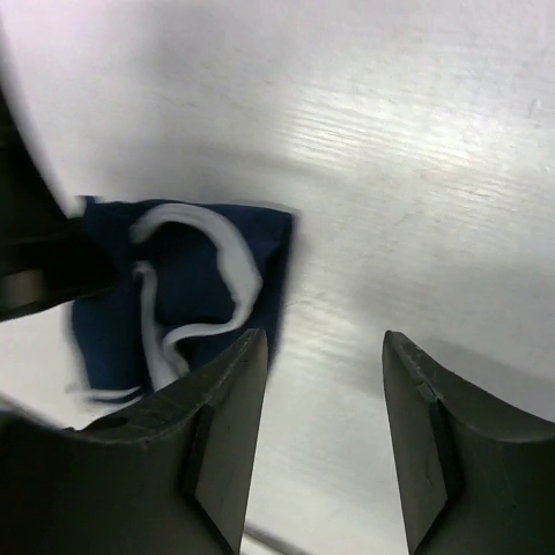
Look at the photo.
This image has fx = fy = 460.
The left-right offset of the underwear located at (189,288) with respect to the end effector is 0.059 m left.
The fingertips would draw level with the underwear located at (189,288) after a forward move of 0.047 m.
